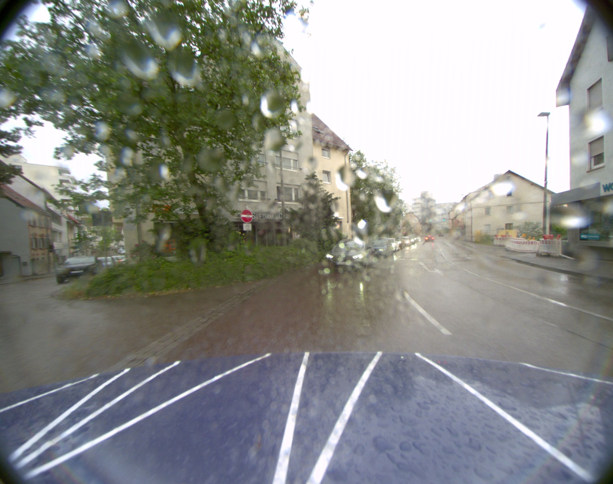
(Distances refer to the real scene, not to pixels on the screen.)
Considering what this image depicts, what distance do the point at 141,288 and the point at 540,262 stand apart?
61.2 feet

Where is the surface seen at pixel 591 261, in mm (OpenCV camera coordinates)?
(14435, 894, 10965)

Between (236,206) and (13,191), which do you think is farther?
(13,191)

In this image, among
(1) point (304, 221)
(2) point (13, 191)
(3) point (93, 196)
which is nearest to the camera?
(3) point (93, 196)

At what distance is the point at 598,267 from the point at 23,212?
4340 centimetres

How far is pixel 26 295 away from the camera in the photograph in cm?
989

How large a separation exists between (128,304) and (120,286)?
1305mm

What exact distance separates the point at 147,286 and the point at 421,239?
208ft

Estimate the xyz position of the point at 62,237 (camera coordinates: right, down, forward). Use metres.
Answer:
(-41.12, -1.19, 36.08)

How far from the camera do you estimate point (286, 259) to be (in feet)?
33.2

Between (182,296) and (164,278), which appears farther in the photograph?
(164,278)

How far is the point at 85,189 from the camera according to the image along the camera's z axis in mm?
7384

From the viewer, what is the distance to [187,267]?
802cm

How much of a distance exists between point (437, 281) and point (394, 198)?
1036 inches

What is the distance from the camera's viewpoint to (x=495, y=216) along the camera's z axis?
36622 millimetres

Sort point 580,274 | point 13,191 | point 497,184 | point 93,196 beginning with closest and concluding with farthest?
1. point 93,196
2. point 580,274
3. point 13,191
4. point 497,184

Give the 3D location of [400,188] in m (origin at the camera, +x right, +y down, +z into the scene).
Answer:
(16.06, -9.62, 37.32)

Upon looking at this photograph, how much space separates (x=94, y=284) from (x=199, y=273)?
3407mm

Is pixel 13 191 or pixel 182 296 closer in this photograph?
pixel 182 296

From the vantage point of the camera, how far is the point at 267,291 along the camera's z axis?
23.3 feet

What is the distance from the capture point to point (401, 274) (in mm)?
9601

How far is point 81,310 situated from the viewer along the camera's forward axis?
7616 millimetres

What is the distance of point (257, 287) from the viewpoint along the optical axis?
7.70 meters
